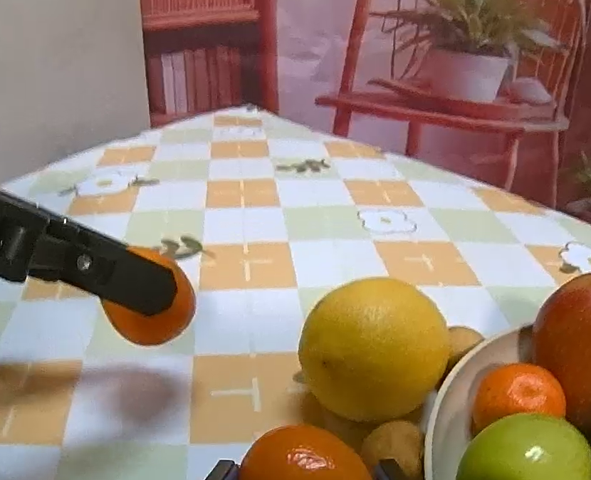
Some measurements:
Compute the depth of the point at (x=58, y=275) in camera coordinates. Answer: The depth is 14.1 cm.
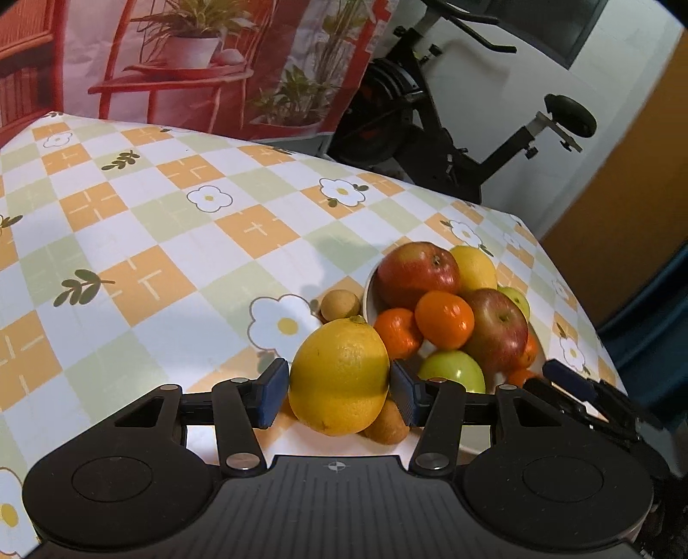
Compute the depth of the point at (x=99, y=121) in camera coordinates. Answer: The depth is 29.7 cm.
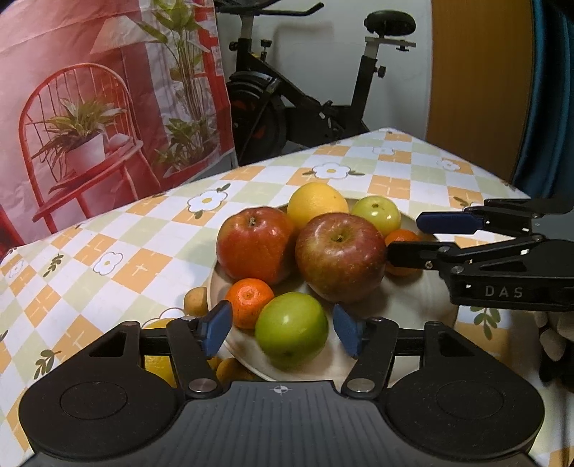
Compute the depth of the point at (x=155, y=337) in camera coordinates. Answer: The depth is 8.6 cm.
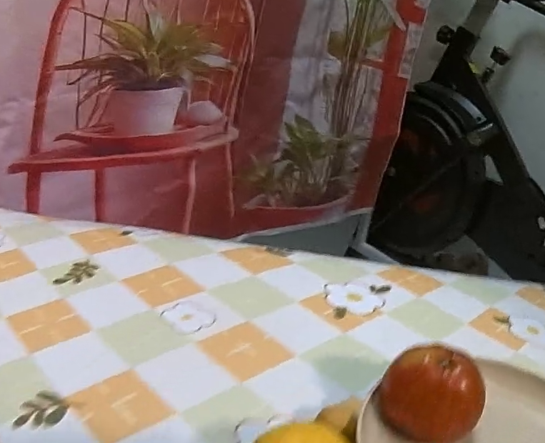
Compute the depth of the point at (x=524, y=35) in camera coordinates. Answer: The depth is 141.3 cm.
